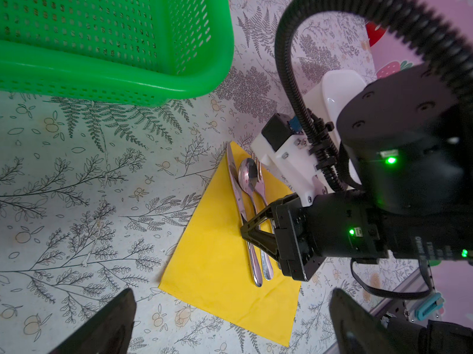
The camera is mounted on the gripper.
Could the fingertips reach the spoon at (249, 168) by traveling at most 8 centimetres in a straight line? No
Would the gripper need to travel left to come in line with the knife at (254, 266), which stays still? No
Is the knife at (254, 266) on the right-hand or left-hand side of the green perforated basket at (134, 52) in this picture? right
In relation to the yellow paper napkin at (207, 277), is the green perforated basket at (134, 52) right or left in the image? left
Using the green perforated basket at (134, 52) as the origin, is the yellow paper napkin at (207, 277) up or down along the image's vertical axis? down
